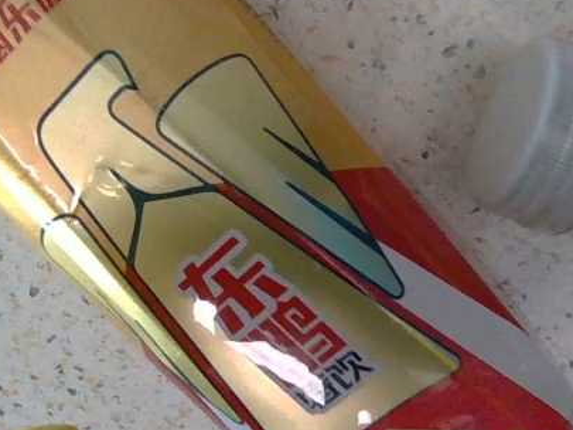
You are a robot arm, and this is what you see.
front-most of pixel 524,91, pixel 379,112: Pixel 524,91
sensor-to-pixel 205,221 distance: 9 cm
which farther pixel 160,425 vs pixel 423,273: Pixel 160,425
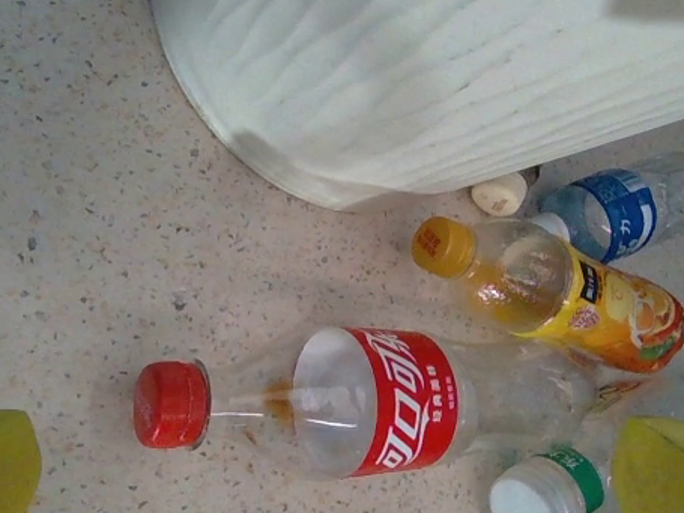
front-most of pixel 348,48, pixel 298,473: Pixel 348,48
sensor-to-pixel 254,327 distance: 27 cm
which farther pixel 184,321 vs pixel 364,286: Pixel 364,286
